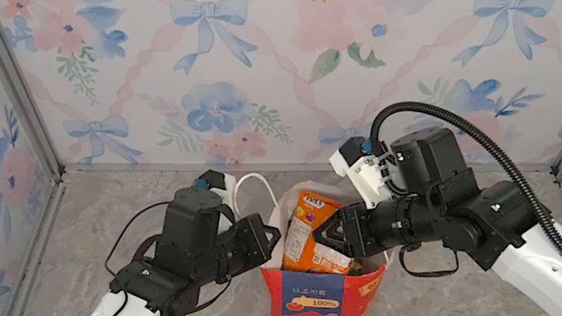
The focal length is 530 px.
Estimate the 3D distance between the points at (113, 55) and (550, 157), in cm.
100.9
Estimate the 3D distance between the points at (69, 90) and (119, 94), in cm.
9.9
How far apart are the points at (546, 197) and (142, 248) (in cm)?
94.4
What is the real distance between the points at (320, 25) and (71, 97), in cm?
54.0
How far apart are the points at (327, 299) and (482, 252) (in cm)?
27.6
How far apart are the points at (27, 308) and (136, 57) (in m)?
0.534
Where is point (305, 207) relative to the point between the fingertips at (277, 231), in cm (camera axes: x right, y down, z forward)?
4.3, -3.5, -0.7
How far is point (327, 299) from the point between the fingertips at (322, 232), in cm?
9.9
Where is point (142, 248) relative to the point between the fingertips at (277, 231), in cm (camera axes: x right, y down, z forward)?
-16.0, 1.8, -17.4
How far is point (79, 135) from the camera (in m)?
1.199
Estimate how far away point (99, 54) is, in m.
1.045
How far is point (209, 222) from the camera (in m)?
0.618
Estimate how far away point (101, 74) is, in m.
1.078
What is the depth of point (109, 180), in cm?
121.1
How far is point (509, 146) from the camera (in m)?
1.234
